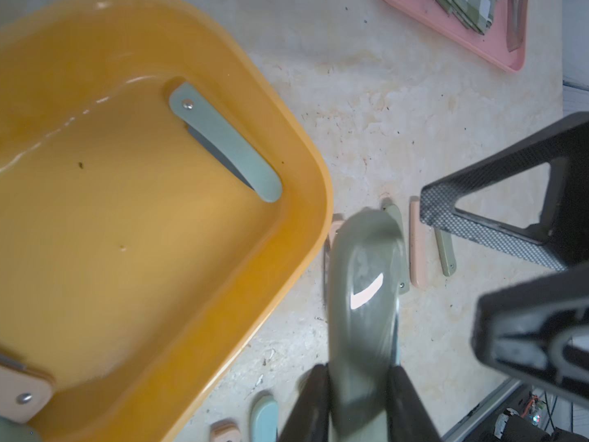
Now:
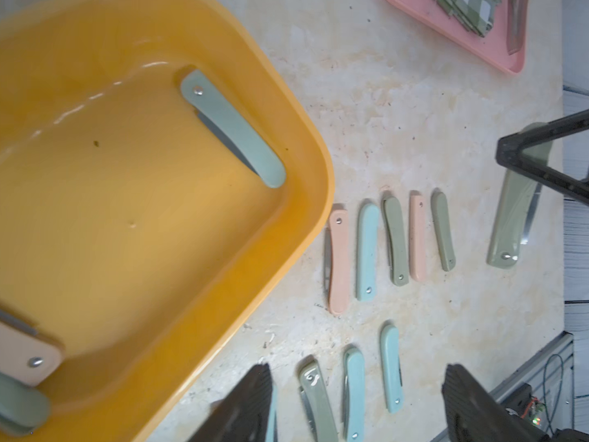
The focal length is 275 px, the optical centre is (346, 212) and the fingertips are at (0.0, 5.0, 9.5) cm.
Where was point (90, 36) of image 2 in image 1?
[67, 55]
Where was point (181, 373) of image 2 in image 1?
[182, 400]
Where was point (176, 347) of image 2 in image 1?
[173, 374]
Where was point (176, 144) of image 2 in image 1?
[166, 161]
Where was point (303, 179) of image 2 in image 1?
[301, 192]
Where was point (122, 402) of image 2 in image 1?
[118, 435]
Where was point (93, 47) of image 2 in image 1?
[72, 66]
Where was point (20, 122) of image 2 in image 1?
out of view
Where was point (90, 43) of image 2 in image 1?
[68, 63]
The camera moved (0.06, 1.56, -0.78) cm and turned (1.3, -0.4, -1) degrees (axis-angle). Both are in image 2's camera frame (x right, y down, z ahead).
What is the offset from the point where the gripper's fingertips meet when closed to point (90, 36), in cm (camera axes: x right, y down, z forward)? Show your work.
Match in image 1: (67, 55)
Lens distortion: small, but non-square pixels can throw off triangulation
Depth ≈ 14.4 cm
Right of the camera ≈ -13.5 cm
Down from the camera ≈ -8.7 cm
From the fingertips = (right, down, depth) - fingertips = (-13.5, -8.7, 14.4) - (0.0, 5.0, 9.5) = (-13.5, -13.7, 4.9) cm
Between the fingers? no
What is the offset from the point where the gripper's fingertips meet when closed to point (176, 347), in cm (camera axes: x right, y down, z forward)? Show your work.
Match in image 1: (173, 374)
Lens distortion: small
Without the rotation = (173, 374) rotated by (-1.3, 0.4, 1) degrees = (170, 379)
Shift in y = 379 - 347 = 32 px
Pixels from centre = 379 - 212 = 167 px
Depth = (focal length · move down - pixels from centre · move ahead) / shift = (275 · 1.56 - 167 · (-0.78)) / 32 = (429 - (-130.26)) / 32 = 559.26 / 32 = 17.5 cm
Right of the camera ≈ -10.9 cm
Down from the camera ≈ 8.0 cm
From the fingertips = (right, down, depth) - fingertips = (-10.9, 8.0, 17.5) - (0.0, 5.0, 9.5) = (-10.9, 3.0, 8.0) cm
Between the fingers? no
